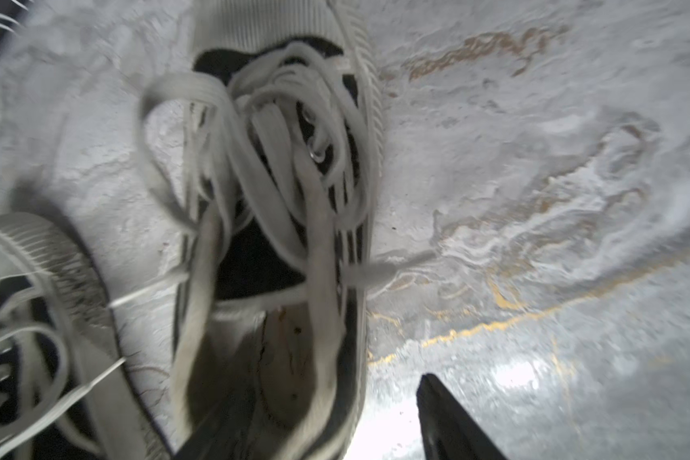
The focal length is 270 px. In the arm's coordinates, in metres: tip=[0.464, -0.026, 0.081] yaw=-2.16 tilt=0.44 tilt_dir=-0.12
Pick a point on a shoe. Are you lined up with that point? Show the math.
Shoe: pixel (40, 334)
Spot straight below the gripper: (364, 318)
Offset right in the picture ≈ -0.197 m
Offset up in the picture ≈ -0.014 m
Picture right, in the arm's axes = (cos(yaw), sin(yaw)) = (cos(-2.16), sin(-2.16)) = (-0.556, -0.831)
Picture up, in the arm's axes = (-sin(yaw), cos(yaw)) = (0.831, -0.556)
Move = offset right × picture right + offset up × picture up = -0.197 × (-0.556, -0.831) + (-0.014) × (0.831, -0.556) = (0.098, 0.171) m
New position = tip + move = (0.464, -0.026) + (0.098, 0.171) = (0.562, 0.145) m
Length of the move = √(0.098² + 0.171²) = 0.197 m
Lined up (within 0.02 m)? 0.197 ≥ 0.02, so no
